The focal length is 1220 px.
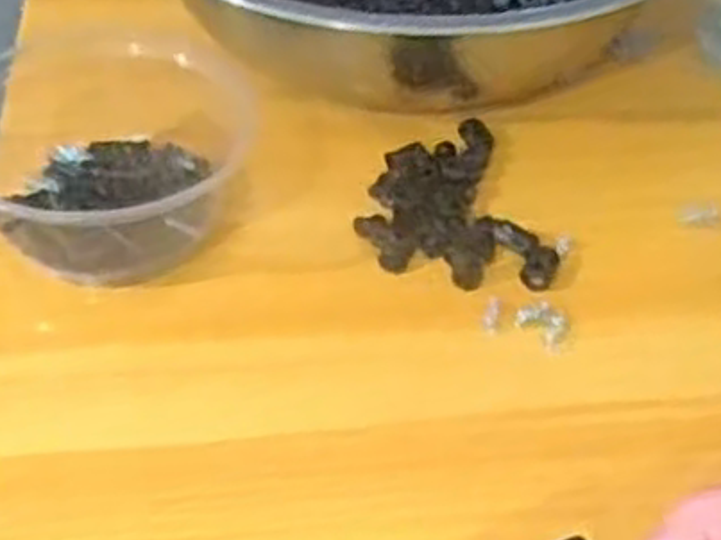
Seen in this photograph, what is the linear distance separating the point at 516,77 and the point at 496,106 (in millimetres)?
18

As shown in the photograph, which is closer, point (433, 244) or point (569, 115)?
point (433, 244)

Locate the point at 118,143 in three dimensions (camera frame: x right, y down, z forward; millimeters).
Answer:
(-115, -60, 581)

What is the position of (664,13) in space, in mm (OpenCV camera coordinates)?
(165, -139, 653)

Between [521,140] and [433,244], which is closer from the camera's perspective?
[433,244]

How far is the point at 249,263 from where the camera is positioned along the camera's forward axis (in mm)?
538

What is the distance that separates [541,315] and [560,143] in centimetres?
12.2

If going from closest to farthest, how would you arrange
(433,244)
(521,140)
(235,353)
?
(235,353) → (433,244) → (521,140)

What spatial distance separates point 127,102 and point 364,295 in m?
0.173

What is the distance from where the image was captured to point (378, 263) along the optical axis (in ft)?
1.779

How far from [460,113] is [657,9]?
131mm

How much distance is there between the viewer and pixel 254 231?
0.552m

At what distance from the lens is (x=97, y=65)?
623 mm

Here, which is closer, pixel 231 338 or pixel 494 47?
pixel 231 338

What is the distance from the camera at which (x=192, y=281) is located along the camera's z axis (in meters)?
0.527

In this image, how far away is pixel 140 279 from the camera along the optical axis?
1.716 feet

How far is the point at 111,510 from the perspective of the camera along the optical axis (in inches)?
17.17

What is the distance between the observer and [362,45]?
2.001 feet

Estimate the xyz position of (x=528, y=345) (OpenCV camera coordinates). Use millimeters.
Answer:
(70, 31, 509)

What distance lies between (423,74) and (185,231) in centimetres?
14.7

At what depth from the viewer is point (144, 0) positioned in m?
0.653

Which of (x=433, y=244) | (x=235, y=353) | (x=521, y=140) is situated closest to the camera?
(x=235, y=353)
